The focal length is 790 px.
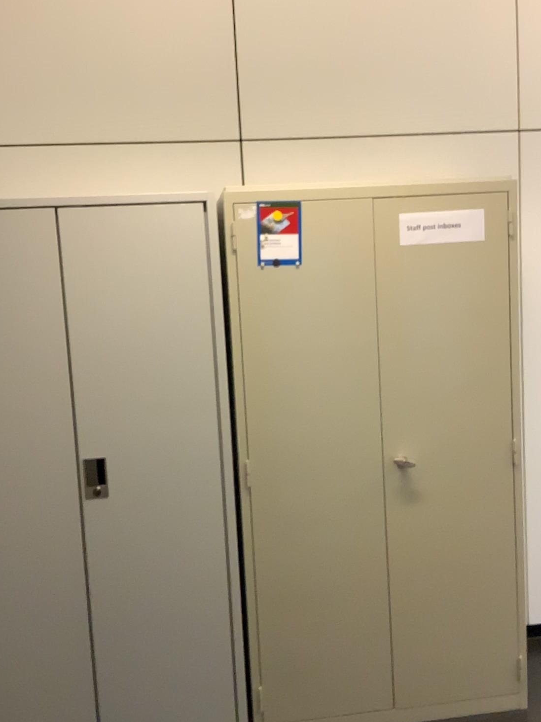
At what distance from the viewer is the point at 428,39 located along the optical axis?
3.10 meters

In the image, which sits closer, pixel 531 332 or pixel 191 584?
pixel 191 584

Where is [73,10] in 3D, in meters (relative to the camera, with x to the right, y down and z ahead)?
(-0.72, -1.29, 2.92)

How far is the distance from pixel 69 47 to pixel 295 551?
200cm

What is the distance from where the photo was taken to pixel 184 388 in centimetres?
258

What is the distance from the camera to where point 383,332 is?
105 inches

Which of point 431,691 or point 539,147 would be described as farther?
point 539,147

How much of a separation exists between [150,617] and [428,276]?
147 centimetres

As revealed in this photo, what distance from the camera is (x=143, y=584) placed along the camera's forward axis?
264 centimetres

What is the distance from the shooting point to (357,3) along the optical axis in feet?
10.0

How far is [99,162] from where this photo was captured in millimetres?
2994

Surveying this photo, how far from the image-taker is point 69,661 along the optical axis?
2.65 metres

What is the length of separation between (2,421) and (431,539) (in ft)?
4.92

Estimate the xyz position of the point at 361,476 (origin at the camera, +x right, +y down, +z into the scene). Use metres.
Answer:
(0.31, 0.40, 2.72)

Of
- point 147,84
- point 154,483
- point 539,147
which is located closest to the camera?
point 154,483

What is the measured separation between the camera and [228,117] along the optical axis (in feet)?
9.99

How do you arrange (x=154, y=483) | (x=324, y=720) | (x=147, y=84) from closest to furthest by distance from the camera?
(x=154, y=483)
(x=324, y=720)
(x=147, y=84)

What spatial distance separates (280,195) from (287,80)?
0.69 m

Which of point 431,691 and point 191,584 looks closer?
point 191,584

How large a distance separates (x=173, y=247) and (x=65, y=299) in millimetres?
377

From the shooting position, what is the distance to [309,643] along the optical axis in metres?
2.76

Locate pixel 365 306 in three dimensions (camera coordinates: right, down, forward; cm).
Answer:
(32, -18, 266)

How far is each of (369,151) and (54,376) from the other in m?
1.51
